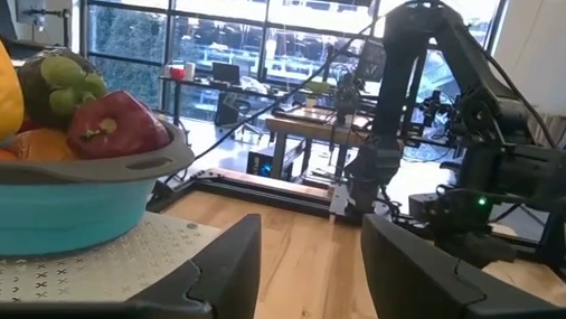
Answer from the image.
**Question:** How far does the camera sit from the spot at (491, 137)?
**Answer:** approx. 47.4 centimeters

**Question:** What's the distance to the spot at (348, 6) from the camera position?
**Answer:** approx. 387.2 centimeters

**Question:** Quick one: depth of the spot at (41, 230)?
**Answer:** approx. 22.6 centimeters

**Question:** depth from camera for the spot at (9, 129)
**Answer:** approx. 22.9 centimeters

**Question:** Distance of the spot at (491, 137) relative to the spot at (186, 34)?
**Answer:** approx. 444.8 centimeters

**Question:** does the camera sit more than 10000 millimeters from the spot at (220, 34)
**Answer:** no

